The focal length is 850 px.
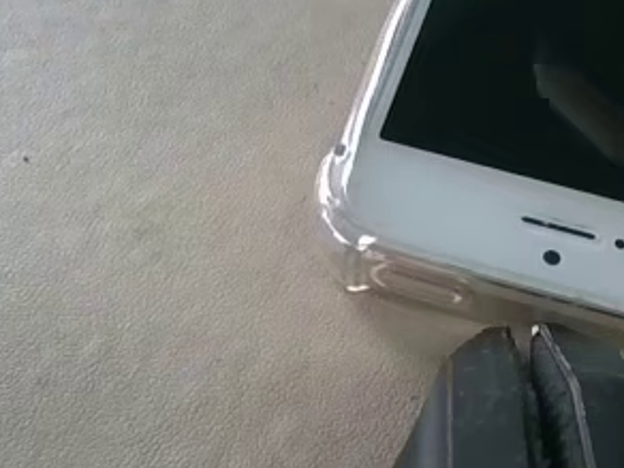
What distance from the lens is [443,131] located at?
0.363ft

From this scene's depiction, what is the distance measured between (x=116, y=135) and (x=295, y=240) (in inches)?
1.24

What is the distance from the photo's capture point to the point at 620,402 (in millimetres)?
75

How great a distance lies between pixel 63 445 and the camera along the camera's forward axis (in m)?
0.099

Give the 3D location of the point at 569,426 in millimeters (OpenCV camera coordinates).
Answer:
(23, 17, 73)

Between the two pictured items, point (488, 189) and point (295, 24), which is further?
point (295, 24)

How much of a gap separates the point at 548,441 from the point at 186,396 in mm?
45

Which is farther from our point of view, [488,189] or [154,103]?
[154,103]

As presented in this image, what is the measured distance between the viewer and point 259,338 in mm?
105

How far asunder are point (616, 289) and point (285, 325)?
0.041 metres

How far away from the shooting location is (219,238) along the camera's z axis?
11.5 cm

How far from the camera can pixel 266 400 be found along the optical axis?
100 mm

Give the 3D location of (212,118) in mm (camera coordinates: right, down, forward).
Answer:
(-14, -16, 127)

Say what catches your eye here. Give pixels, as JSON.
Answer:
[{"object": "clear plastic phone case", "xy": [340, 201]}]

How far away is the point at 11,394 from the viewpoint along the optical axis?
103 mm

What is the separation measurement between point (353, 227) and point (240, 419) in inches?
1.03

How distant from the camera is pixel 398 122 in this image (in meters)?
0.112
